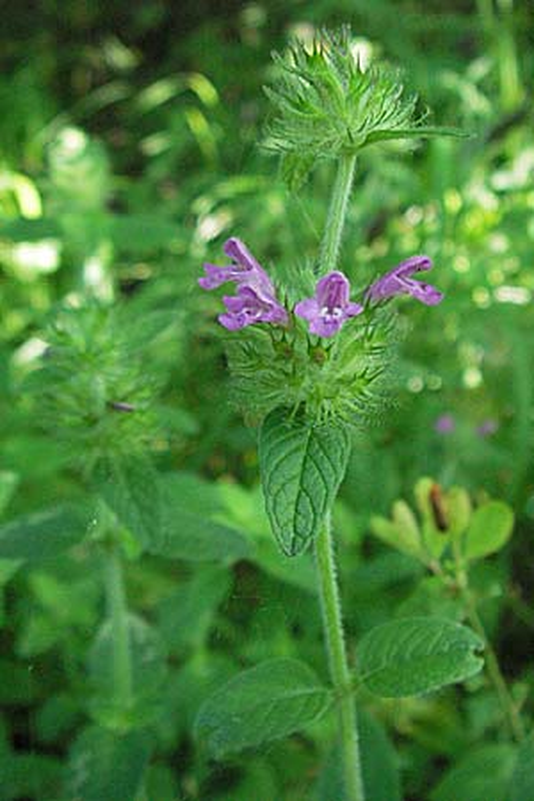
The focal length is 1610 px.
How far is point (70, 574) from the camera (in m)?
0.430
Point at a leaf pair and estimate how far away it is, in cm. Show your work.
Position in the image: (307, 696)
Endpoints: (196, 728), (477, 639)
Span in pixels = √((477 - 196)² + (728 - 639)²) = 295 px
Physical span ≈ 5.3 cm
Distance = focal length · physical span / span in pixels = 1610 · 5.3 / 295 = 28.9 cm
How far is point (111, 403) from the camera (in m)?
0.326
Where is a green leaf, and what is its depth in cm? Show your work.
Position in the image: (299, 476)
Endpoints: (294, 554), (303, 420)
Span in pixels = √((303 - 294)² + (554 - 420)²) = 134 px
Physical span ≈ 2.2 cm
Distance = focal length · physical span / span in pixels = 1610 · 2.2 / 134 = 26.4 cm
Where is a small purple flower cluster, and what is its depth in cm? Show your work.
Position in the image: (314, 307)
Endpoints: (198, 282), (442, 294)
Span in pixels = √((442 - 198)² + (294 - 282)²) = 244 px
Physical span ≈ 4.1 cm
Distance = focal length · physical span / span in pixels = 1610 · 4.1 / 244 = 27.1 cm
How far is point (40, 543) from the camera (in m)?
0.330
